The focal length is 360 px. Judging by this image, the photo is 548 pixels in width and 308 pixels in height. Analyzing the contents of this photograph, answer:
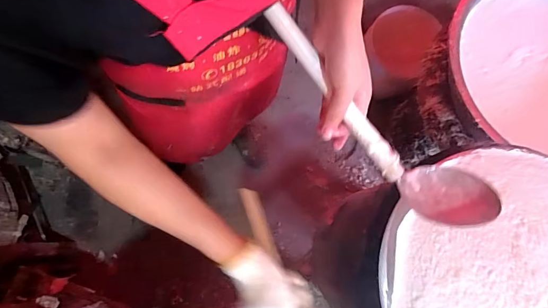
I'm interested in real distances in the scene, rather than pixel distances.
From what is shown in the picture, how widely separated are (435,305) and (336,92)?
31.9 centimetres

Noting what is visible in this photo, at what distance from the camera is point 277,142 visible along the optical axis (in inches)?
55.55

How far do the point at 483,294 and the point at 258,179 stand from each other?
949mm

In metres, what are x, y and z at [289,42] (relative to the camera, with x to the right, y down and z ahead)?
(0.016, -0.118, 0.376)

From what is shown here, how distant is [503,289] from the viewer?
48.3 cm

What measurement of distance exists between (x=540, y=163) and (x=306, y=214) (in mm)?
820

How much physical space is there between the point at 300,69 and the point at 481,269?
1.06 m

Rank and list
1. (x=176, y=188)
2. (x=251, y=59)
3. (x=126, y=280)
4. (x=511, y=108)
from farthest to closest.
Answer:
(x=126, y=280)
(x=511, y=108)
(x=251, y=59)
(x=176, y=188)

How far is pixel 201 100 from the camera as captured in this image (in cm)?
54.7

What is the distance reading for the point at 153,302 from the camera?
47.73 inches

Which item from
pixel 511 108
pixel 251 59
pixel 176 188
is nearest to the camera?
pixel 176 188

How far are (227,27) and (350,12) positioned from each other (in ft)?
0.41

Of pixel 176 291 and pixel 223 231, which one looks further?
pixel 176 291

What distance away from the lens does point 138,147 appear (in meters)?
0.38

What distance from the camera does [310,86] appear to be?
4.892ft

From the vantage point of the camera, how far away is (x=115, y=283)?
46.75 inches

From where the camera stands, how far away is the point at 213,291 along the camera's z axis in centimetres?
123.4

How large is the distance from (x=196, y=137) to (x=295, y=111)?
0.81 m

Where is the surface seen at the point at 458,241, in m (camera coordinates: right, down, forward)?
(0.250, 0.119, 0.496)

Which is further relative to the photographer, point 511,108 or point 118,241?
point 118,241

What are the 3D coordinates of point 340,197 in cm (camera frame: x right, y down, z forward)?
(23.8, 15.7, 129.5)

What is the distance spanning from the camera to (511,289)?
484mm

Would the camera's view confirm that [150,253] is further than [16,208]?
Yes
